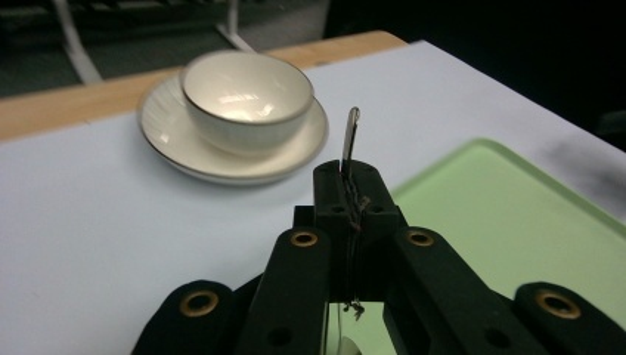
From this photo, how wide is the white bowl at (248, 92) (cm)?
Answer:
10.8
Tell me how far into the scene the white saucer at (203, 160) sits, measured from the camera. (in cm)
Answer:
30.0
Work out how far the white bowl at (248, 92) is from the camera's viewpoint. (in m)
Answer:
0.327
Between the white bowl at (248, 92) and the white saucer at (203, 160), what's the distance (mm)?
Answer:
84
